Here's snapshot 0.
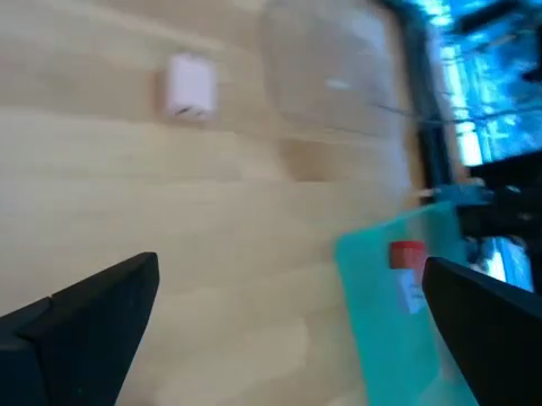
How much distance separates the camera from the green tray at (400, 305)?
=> around 0.404 m
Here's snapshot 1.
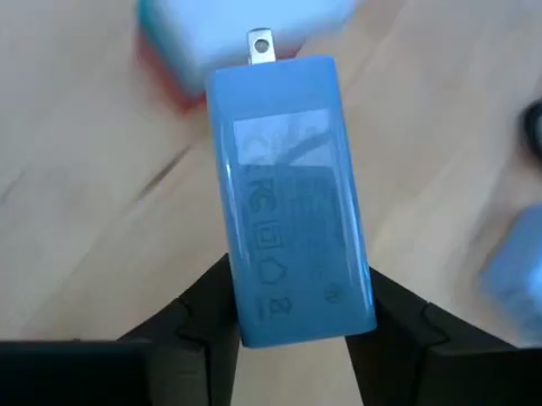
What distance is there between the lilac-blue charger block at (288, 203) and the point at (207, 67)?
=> around 0.063 m
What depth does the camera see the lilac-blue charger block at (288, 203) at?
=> around 0.075 m
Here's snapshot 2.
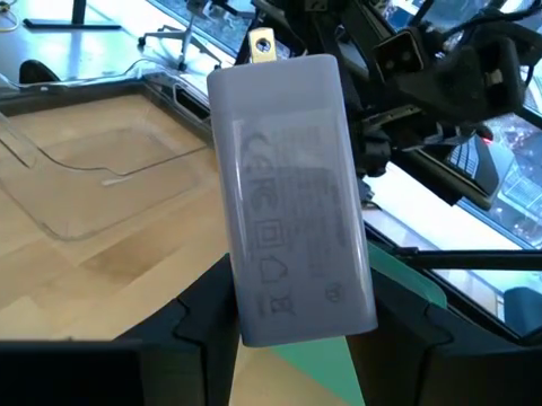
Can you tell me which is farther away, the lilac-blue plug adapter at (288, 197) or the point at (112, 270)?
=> the point at (112, 270)
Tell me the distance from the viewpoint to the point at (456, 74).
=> around 0.300 m
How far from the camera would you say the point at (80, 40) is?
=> around 2.591 m
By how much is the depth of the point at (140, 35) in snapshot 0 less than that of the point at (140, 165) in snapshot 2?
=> 0.199 m
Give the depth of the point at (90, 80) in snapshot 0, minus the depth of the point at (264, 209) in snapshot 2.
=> 0.196 m
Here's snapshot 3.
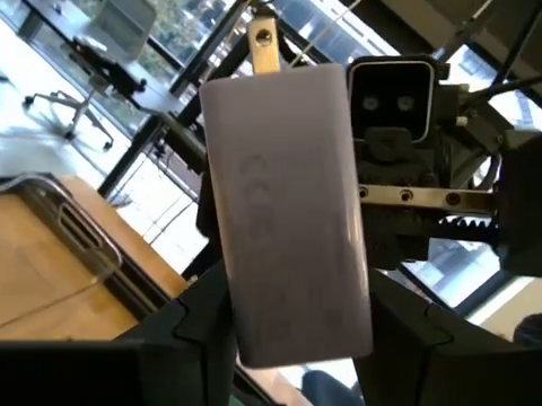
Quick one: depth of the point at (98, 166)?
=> around 2.768 m
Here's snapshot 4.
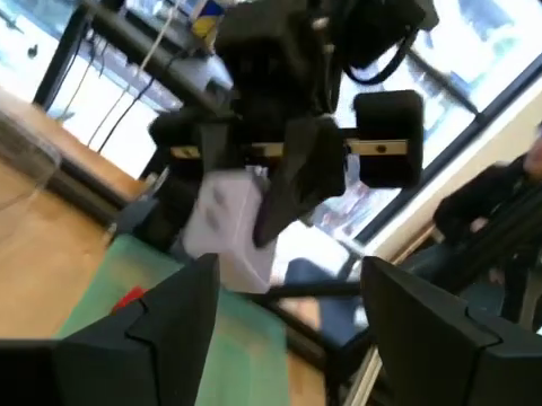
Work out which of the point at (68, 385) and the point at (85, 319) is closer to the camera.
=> the point at (68, 385)
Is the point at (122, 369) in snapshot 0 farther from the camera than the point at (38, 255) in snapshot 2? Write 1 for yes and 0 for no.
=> 0
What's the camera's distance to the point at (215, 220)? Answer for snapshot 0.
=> around 0.324 m
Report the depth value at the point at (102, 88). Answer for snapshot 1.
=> around 0.143 m
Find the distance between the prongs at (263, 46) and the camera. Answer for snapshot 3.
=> around 0.087 m
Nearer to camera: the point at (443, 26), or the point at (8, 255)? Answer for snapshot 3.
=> the point at (8, 255)
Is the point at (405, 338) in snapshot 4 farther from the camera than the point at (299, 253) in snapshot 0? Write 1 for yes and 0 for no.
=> 0
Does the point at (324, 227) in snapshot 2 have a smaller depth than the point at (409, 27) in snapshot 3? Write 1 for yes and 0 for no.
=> 1
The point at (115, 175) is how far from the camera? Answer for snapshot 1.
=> around 0.138 m
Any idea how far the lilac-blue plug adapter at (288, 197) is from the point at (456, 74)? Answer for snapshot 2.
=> around 0.287 m
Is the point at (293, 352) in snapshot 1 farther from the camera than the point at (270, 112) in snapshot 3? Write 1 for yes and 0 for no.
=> 1
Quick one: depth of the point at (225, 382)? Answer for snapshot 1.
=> around 0.078 m
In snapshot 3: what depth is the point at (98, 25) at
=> around 2.572 m
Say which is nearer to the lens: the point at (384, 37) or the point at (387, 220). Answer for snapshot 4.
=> the point at (384, 37)
